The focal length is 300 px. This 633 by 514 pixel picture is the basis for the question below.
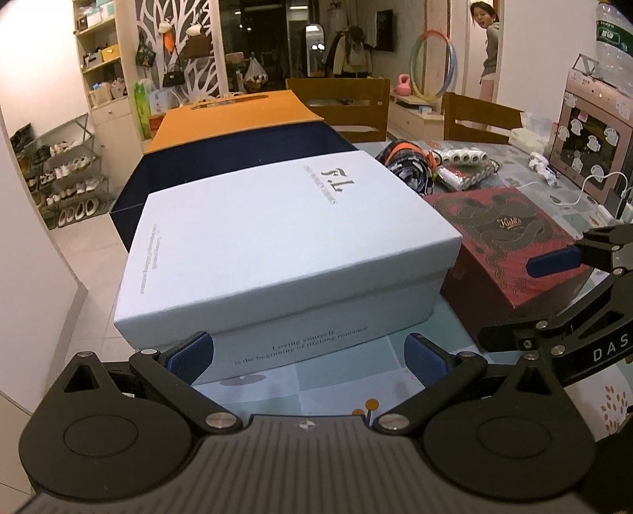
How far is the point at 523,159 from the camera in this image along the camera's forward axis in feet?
2.243

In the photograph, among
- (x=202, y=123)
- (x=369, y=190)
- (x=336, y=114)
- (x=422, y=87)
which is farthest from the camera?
(x=422, y=87)

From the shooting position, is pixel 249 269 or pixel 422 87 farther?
pixel 422 87

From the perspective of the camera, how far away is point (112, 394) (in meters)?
0.060

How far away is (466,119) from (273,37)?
5.014 metres

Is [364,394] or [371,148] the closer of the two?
[364,394]

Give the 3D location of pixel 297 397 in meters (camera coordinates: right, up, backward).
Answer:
(-0.011, -0.125, -0.255)

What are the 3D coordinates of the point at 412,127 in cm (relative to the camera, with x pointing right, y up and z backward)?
(106.1, 140.9, -268.6)

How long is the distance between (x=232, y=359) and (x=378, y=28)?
444.3 centimetres

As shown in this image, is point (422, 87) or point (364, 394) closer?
point (364, 394)

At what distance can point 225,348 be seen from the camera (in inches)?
9.17

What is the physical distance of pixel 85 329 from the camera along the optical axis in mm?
1246

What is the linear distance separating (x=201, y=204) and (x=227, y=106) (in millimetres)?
548

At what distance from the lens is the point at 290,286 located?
205mm

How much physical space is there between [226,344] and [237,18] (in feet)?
18.686

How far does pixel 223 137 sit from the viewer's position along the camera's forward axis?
0.530m

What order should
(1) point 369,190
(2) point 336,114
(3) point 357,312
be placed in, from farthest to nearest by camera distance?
(2) point 336,114
(1) point 369,190
(3) point 357,312

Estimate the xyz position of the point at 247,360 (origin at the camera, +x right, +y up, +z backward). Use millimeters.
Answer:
(-57, -88, -255)

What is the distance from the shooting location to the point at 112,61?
5.033ft

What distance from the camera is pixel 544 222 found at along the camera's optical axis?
0.305m

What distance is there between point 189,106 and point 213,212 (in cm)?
66.6

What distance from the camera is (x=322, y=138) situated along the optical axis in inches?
22.68

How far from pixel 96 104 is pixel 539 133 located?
2802 mm
